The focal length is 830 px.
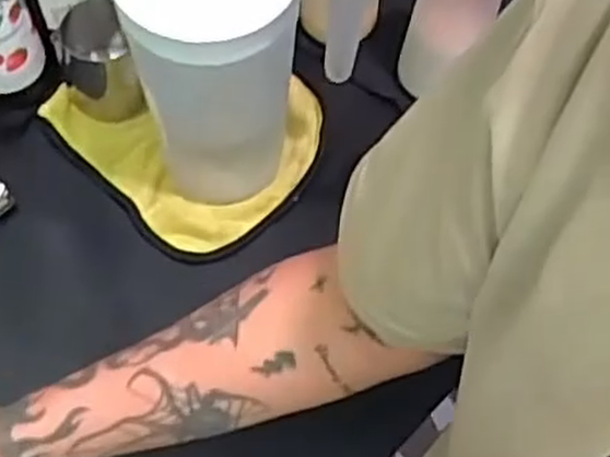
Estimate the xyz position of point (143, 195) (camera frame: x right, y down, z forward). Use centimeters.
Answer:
(-14.2, -2.9, 72.5)

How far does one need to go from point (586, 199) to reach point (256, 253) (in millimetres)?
473

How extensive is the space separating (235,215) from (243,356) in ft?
0.907

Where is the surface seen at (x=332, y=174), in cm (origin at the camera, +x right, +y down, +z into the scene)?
(2.4, -4.7, 74.0)

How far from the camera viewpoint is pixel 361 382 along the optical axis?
47.4 centimetres

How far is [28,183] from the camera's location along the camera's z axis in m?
0.716

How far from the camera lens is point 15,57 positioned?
711mm

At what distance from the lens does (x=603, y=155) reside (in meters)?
0.242

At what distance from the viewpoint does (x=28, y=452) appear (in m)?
0.459

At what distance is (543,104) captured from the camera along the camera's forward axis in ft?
0.839

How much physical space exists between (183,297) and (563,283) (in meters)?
0.476

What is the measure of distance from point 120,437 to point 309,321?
0.421ft

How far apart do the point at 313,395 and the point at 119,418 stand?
0.362ft

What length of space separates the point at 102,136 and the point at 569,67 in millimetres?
571

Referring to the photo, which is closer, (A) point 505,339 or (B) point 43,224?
(A) point 505,339

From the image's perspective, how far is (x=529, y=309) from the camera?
0.923 feet

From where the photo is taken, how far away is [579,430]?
0.269 metres

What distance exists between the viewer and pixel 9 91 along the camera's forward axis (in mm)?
746

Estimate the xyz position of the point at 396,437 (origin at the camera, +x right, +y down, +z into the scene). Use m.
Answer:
(0.067, 0.156, 0.616)
